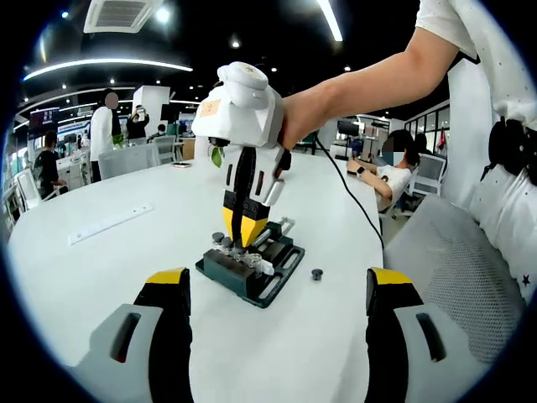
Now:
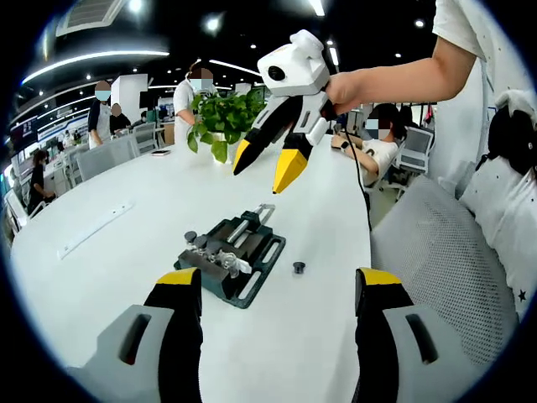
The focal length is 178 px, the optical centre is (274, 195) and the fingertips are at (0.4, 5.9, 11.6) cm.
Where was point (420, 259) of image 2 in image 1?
[431, 269]
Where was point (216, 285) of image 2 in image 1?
[239, 283]
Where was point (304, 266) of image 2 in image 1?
[322, 273]
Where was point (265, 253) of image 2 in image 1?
[285, 260]
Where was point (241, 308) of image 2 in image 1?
[260, 307]
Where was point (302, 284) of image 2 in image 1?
[319, 289]
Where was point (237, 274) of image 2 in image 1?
[260, 275]
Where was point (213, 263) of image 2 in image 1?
[238, 262]
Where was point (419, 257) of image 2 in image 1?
[430, 267]
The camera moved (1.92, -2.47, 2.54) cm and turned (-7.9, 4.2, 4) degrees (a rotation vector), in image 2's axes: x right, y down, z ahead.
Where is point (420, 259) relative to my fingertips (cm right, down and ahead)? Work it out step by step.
Match in image 1: (431, 269)
Lens distortion: too large to triangulate
Depth ≈ 18.4 cm
Right of the camera ≈ 21.8 cm
Down from the camera ≈ 9.6 cm
From the fingertips = (right, down, depth) - fingertips = (21.8, 9.6, 18.4) - (0.4, 5.9, 11.6) = (21.4, 3.7, 6.8) cm
Would closing now pinch that exact spot? no
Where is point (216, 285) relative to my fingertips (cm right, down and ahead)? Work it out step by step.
Match in image 1: (239, 283)
Lens distortion: too large to triangulate
Depth ≈ 19.2 cm
Right of the camera ≈ -7.1 cm
Down from the camera ≈ 11.1 cm
From the fingertips = (right, down, depth) - fingertips = (-7.1, 11.1, 19.2) - (0.4, 5.9, 11.6) = (-7.5, 5.2, 7.6) cm
Would closing now pinch that exact spot? no
